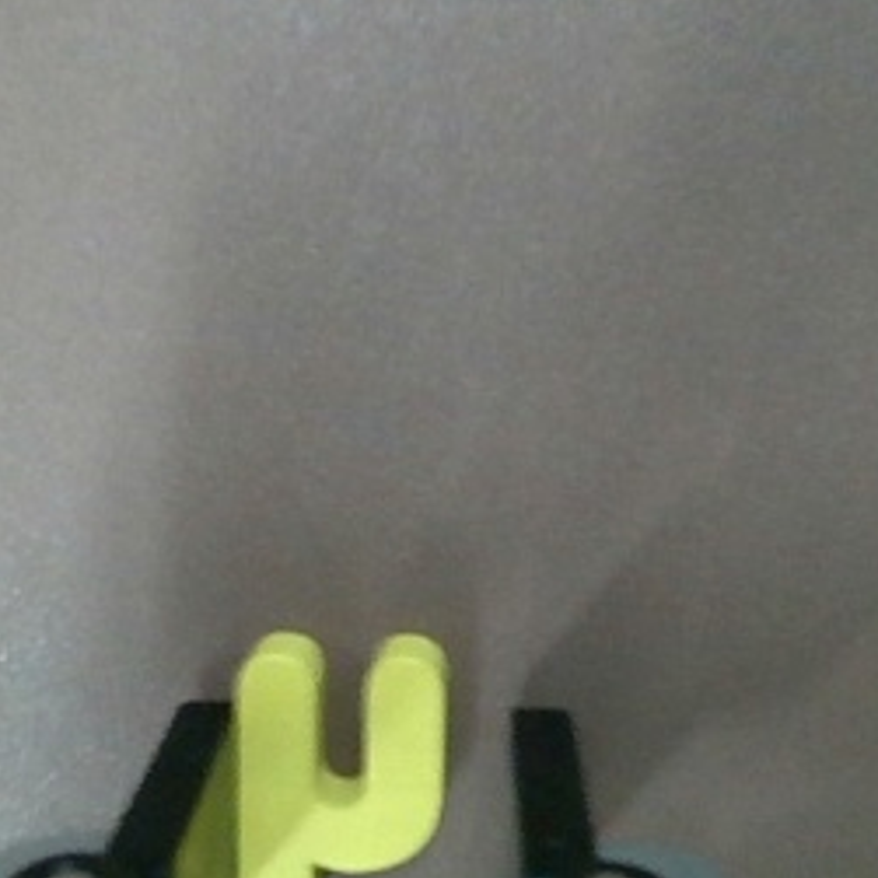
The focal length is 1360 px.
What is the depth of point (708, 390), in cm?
15.3
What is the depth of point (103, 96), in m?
0.154
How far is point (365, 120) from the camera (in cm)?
15.3
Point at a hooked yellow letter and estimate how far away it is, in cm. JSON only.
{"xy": [313, 820], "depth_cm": 15.1}
